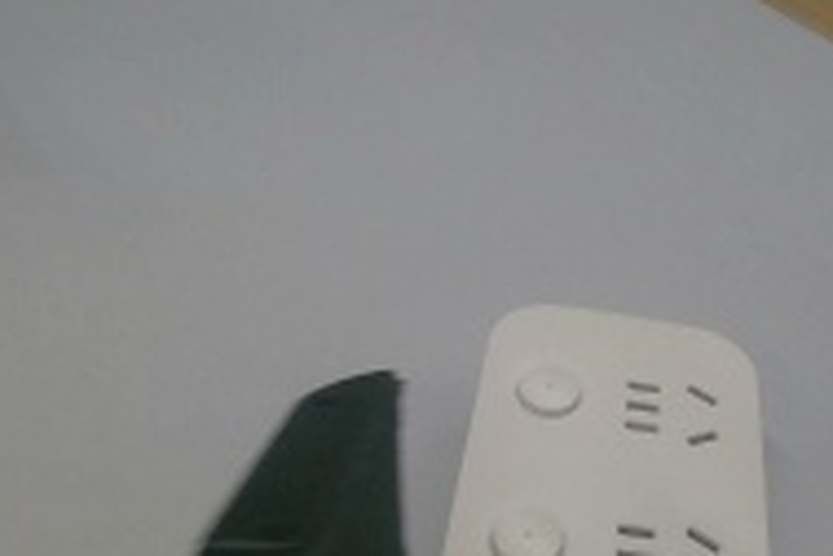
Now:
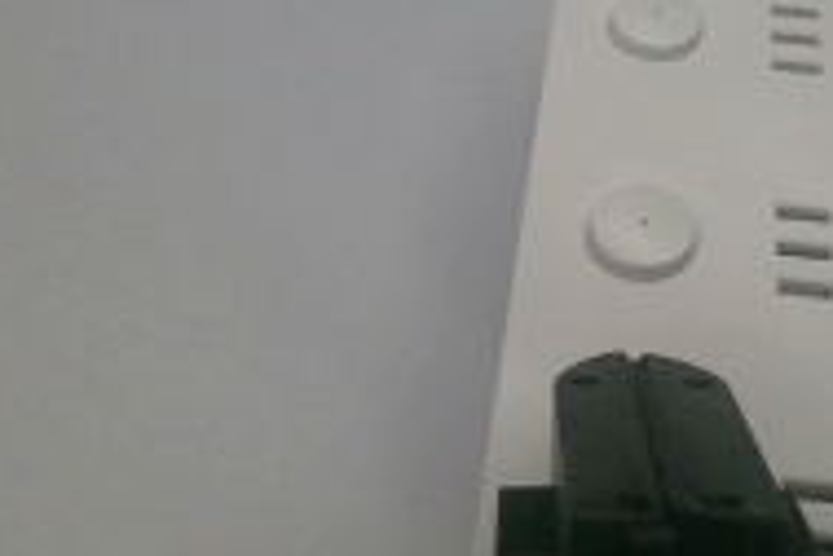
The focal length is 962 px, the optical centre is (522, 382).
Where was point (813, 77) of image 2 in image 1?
[651, 434]
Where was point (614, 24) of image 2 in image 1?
[521, 392]
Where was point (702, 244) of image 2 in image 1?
[567, 549]
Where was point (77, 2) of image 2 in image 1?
[134, 327]
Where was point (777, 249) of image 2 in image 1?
[617, 555]
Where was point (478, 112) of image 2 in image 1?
[425, 429]
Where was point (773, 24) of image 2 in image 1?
[628, 395]
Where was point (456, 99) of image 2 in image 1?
[410, 418]
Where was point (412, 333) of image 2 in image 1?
out of view
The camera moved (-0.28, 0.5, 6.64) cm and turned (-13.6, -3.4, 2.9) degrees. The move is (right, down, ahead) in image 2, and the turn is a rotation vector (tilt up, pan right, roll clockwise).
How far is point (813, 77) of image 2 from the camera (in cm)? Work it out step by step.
Same point in image 1: (651, 434)
Lens distortion: small
With the camera's turn undone = (651, 434) rotated by (13.6, 3.4, -2.9) degrees = (709, 195)
Shift in y = 195 - 77 = 118 px
Pixels from centre = 195 - 382 = -187 px
Depth = (focal length * move down - pixels from centre * move ahead) / shift = (962 * 0.5 - (-187) * 6.64) / 118 = (481 - (-1241.68)) / 118 = 1722.68 / 118 = 14.6 cm
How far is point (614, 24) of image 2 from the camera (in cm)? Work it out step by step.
Same point in image 1: (521, 392)
Lens distortion: small
With the camera's turn undone = (521, 392) rotated by (13.6, 3.4, -2.9) degrees = (574, 158)
Shift in y = 158 - 24 = 134 px
Pixels from centre = 158 - 382 = -224 px
Depth = (focal length * move down - pixels from centre * move ahead) / shift = (962 * 0.5 - (-224) * 6.64) / 134 = (481 - (-1487.36)) / 134 = 1968.36 / 134 = 14.7 cm
